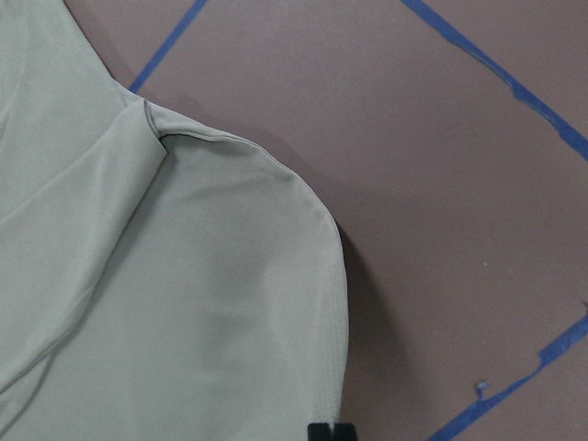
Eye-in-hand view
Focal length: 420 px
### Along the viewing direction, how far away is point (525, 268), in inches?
11.7 in

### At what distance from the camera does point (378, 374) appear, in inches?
12.9 in

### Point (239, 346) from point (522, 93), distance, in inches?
11.5 in

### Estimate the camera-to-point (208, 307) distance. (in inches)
14.6 in

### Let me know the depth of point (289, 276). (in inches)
13.5 in

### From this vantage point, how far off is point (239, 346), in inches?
14.1 in

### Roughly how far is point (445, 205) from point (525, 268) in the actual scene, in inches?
2.8 in

